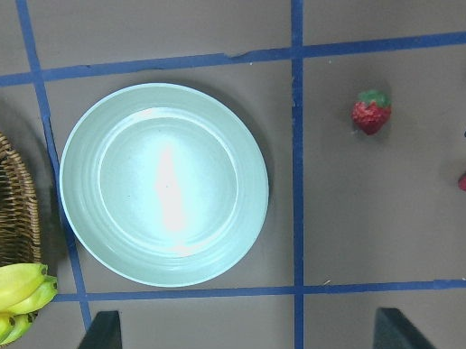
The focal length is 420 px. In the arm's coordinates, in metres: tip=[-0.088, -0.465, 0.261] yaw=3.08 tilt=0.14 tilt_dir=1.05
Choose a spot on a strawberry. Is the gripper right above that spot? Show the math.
Strawberry: at (370, 110)
Going straight down, the gripper lands at: (250, 172)
Error right in the image ≈ 0.102 m
Error up in the image ≈ 0.053 m
Image right, in the arm's axes = (cos(yaw), sin(yaw)) = (cos(3.08), sin(3.08)) = (-0.998, 0.062)
Image up, in the arm's axes = (-sin(yaw), cos(yaw)) = (-0.062, -0.998)
Move = error right * image right + error up * image up = 0.102 * (-0.998, 0.062) + 0.053 * (-0.062, -0.998) = (-0.105, -0.047) m
Goal = tip + move = (-0.088, -0.465) + (-0.105, -0.047) = (-0.193, -0.512) m
Distance to move = sqrt((-0.105)^2 + (-0.047)^2) = 0.115 m
Lined up (within 0.02 m)? 0.115 >= 0.02, so no
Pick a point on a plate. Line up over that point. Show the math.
Plate: at (164, 176)
Going straight down, the gripper lands at: (250, 172)
Error right in the image ≈ -0.081 m
Error up in the image ≈ -0.006 m
Image right, in the arm's axes = (cos(yaw), sin(yaw)) = (cos(3.08), sin(3.08)) = (-0.998, 0.062)
Image up, in the arm's axes = (-sin(yaw), cos(yaw)) = (-0.062, -0.998)
Move = error right * image right + error up * image up = -0.081 * (-0.998, 0.062) + (-0.006) * (-0.062, -0.998) = (0.081, 0.001) m
Goal = tip + move = (-0.088, -0.465) + (0.081, 0.001) = (-0.007, -0.464) m
Distance to move = sqrt(0.081^2 + 0.001^2) = 0.081 m
Lined up before the move (within 0.02 m)? 0.081 >= 0.02, so no
